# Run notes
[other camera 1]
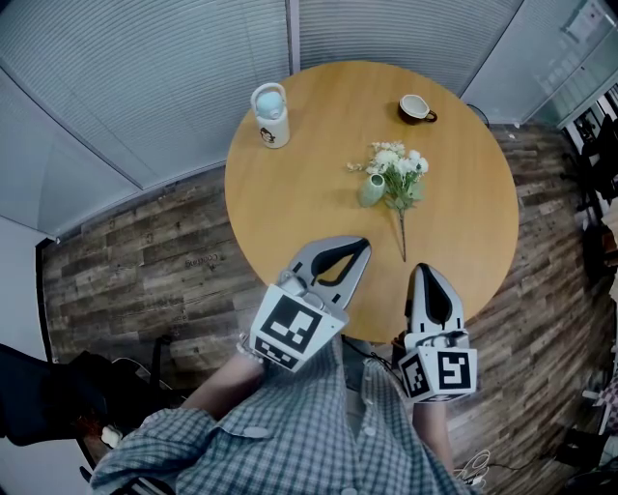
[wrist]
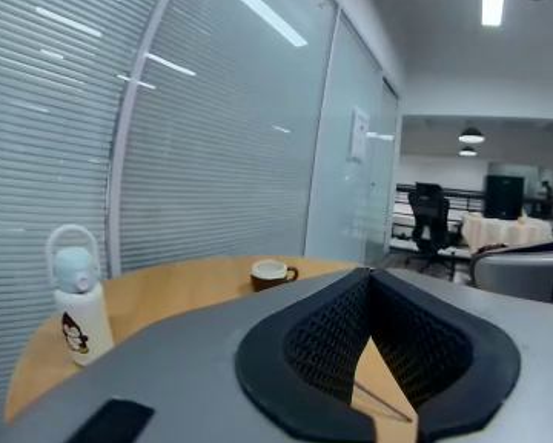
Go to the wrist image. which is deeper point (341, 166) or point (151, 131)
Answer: Point (341, 166)
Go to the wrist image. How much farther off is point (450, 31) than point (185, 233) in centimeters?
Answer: 97.9 cm
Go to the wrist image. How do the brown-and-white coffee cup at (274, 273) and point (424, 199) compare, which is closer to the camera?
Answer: The brown-and-white coffee cup at (274, 273)
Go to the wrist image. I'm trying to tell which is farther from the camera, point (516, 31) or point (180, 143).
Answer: Point (516, 31)
